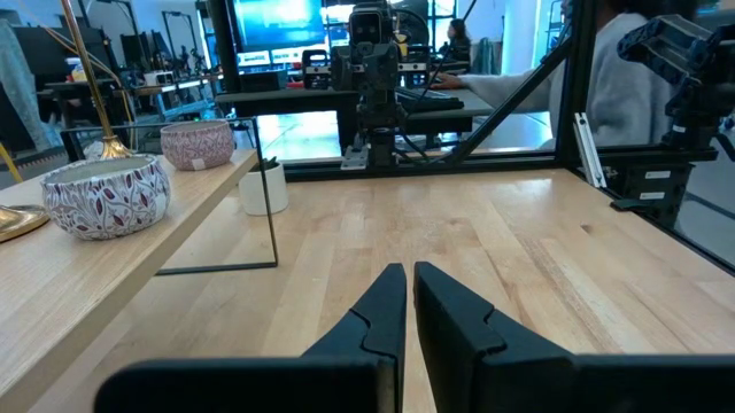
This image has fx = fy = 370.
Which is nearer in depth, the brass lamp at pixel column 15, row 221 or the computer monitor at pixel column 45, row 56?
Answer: brass lamp
